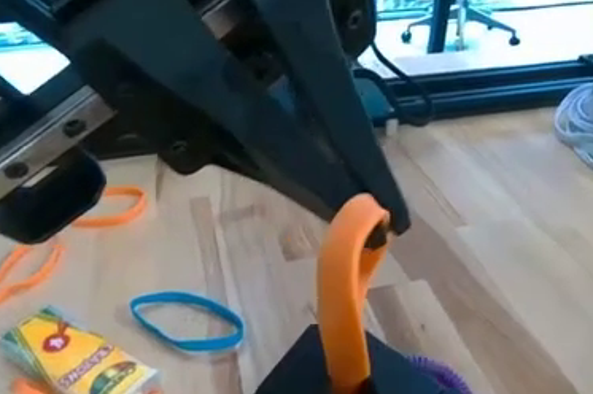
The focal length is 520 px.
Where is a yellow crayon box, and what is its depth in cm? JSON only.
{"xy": [99, 378], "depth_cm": 26.9}
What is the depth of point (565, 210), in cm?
40.7
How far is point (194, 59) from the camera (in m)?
0.117
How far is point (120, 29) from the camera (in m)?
0.115
